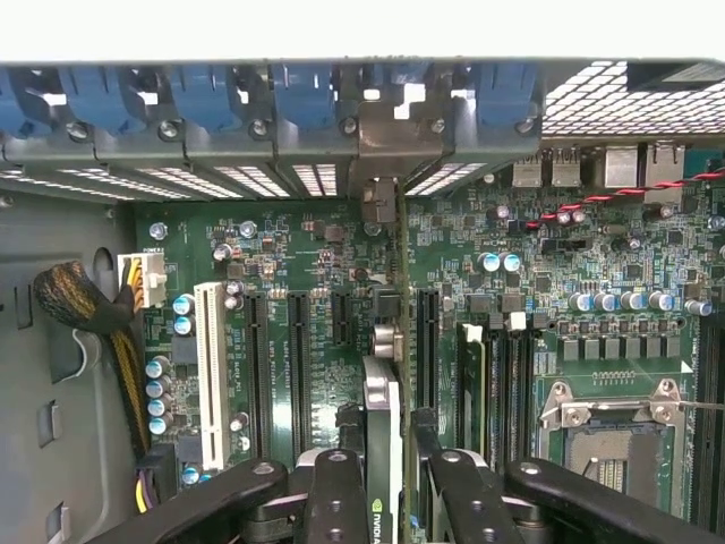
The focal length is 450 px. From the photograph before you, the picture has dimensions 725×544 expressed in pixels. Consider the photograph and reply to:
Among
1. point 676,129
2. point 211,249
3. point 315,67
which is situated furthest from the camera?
point 211,249

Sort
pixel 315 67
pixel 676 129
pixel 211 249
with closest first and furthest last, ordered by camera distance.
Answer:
pixel 315 67, pixel 676 129, pixel 211 249

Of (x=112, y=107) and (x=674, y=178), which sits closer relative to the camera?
(x=112, y=107)

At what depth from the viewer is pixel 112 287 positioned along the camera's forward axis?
0.642ft

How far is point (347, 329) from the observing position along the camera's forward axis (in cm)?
21.0

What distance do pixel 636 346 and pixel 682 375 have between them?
35 mm

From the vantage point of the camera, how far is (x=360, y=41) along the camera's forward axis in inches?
2.40

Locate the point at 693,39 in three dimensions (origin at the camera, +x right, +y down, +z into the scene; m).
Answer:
(0.047, -0.034, 0.063)

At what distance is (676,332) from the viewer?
22.2cm

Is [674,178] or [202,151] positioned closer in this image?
[202,151]

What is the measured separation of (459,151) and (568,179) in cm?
11.8

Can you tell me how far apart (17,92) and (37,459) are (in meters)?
0.123

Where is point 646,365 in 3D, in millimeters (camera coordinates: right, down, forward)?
(143, 44, 222)

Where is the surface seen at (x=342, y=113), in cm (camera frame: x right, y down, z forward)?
(-0.4, -3.7, 10.0)

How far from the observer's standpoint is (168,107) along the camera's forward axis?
0.320 feet

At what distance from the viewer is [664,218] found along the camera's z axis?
0.209 metres

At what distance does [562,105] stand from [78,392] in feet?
0.664

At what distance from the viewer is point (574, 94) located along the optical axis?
0.127 m

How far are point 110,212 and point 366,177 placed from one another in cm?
12.8

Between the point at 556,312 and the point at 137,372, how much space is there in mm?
200

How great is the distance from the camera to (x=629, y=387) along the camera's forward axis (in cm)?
22.3

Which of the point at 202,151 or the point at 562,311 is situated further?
the point at 562,311

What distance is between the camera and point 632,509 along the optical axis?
0.085 m
